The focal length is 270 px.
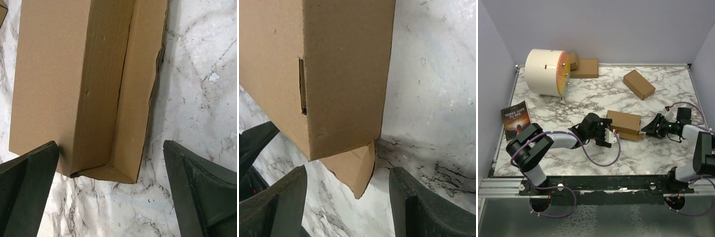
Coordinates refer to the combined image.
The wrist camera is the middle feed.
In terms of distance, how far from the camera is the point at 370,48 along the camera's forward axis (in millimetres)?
145

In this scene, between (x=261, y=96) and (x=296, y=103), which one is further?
(x=261, y=96)

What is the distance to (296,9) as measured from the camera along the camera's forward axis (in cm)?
12.2

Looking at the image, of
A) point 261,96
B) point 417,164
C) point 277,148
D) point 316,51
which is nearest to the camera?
point 316,51

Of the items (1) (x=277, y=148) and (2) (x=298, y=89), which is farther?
(1) (x=277, y=148)

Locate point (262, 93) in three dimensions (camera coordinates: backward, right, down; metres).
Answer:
(-0.195, -0.068, -0.018)

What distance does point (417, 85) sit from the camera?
0.479 ft

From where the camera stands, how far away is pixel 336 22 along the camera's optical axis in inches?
5.09

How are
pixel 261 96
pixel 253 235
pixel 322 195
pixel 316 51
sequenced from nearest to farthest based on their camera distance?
pixel 253 235 < pixel 316 51 < pixel 261 96 < pixel 322 195

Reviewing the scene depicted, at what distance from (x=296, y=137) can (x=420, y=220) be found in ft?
0.331

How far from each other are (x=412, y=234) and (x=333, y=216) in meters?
0.219

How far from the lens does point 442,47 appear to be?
0.128 m

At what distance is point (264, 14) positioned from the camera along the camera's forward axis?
15.5 centimetres

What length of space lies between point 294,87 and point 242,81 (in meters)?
0.120

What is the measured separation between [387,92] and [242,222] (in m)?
0.117

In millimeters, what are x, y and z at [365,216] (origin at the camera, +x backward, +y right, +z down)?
(-231, 7, 86)

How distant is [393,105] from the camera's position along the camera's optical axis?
166mm

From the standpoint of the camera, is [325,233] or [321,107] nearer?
[321,107]

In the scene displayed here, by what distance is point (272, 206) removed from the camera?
0.089 meters

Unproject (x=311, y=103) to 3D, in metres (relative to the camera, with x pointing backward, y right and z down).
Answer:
(-0.137, -0.023, -0.008)

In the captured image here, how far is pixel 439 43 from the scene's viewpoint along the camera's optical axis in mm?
129

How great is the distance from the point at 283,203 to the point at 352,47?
0.083 metres

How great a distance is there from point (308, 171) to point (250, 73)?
147 millimetres
